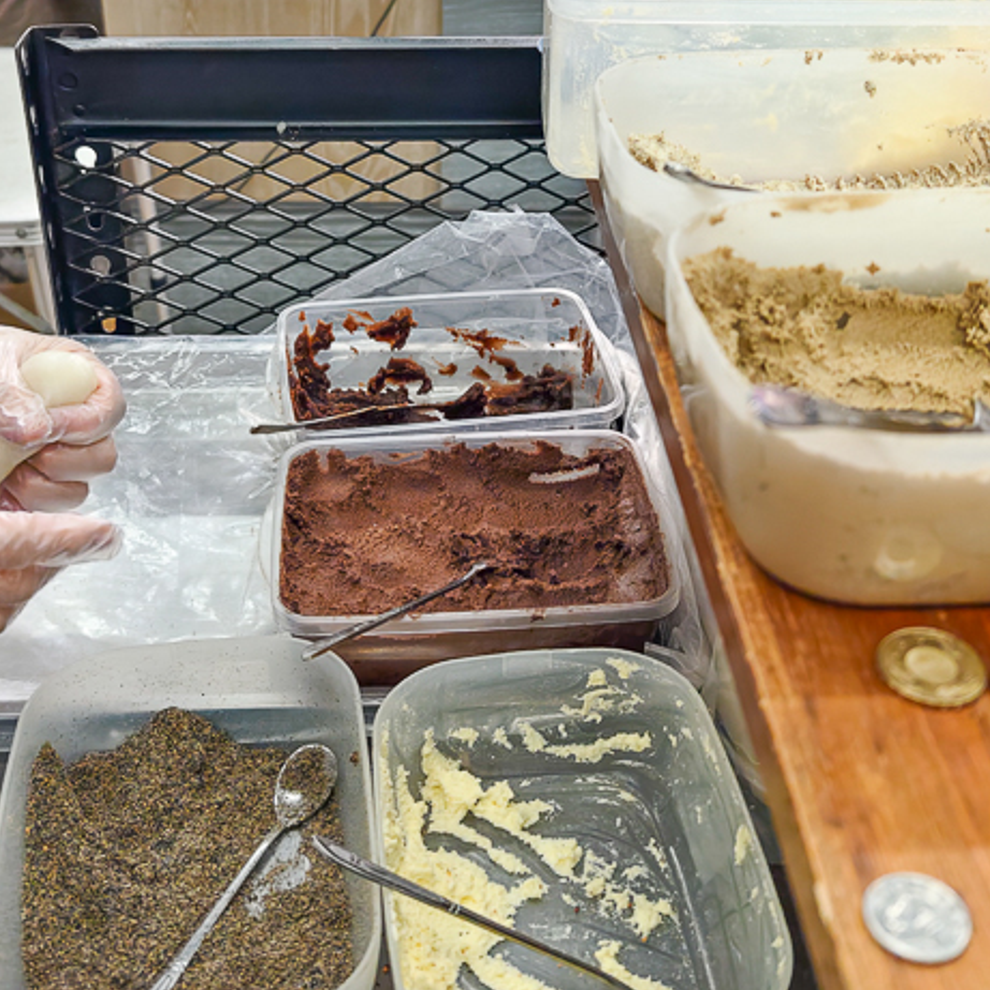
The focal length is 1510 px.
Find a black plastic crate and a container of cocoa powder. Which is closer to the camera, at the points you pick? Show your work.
Black plastic crate: at (267, 164), depth ≈ 88.8 cm
Container of cocoa powder: at (458, 520), depth ≈ 80.5 cm
Compare the depths: 80.5 < 88.8
Closer to the camera: container of cocoa powder
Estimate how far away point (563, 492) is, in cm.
81.7
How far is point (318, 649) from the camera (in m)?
0.717
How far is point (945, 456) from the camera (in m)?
0.463
